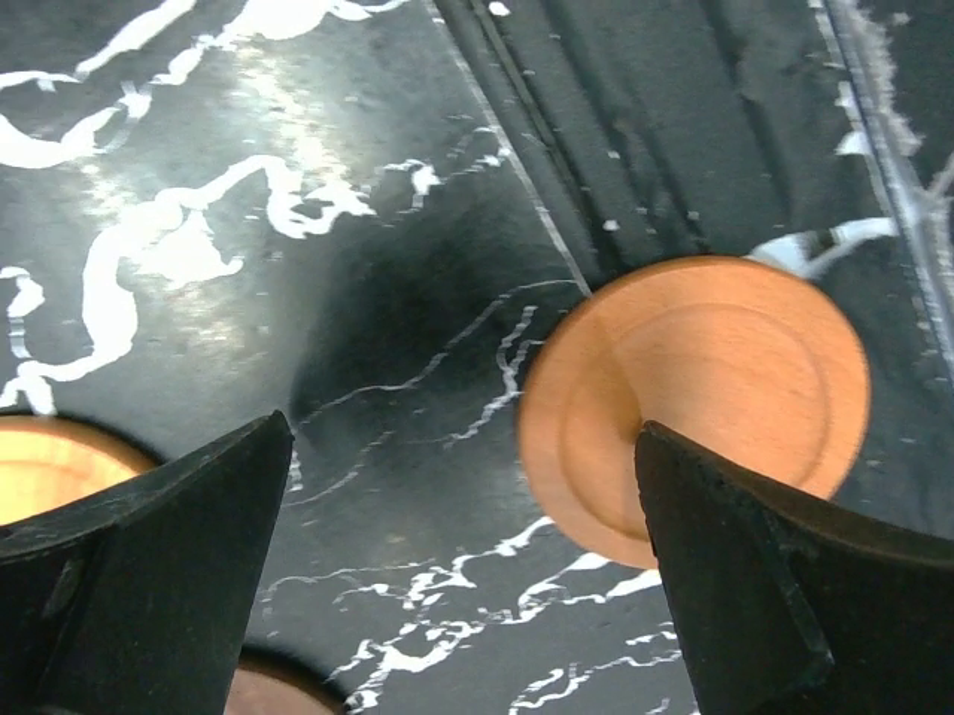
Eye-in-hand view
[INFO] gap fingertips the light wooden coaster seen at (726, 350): 7.0 cm.
